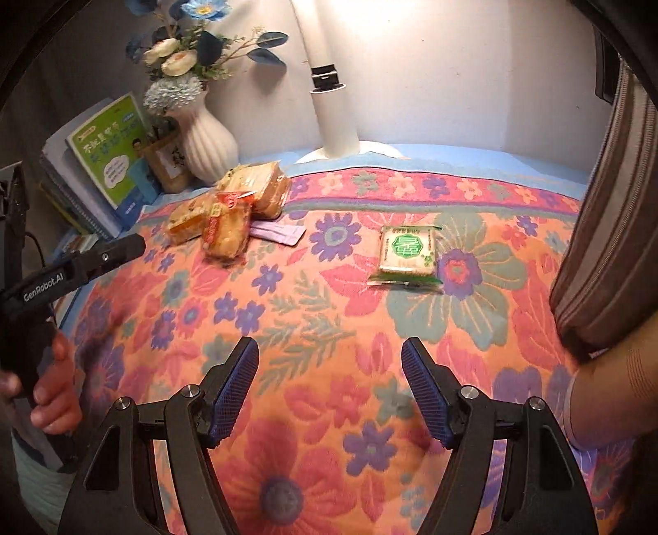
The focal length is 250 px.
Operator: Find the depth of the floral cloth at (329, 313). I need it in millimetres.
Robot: Maybe 190 millimetres.
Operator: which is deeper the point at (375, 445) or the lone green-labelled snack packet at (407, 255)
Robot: The farther one is the lone green-labelled snack packet at (407, 255).
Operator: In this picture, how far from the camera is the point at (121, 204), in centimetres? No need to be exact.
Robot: The camera is 38 centimetres from the point at (121, 204).
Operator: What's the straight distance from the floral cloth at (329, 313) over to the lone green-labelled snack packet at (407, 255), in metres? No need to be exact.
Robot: They're about 0.07 metres apart.
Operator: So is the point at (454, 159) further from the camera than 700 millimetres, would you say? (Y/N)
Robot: N
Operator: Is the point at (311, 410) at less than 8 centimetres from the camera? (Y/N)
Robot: N
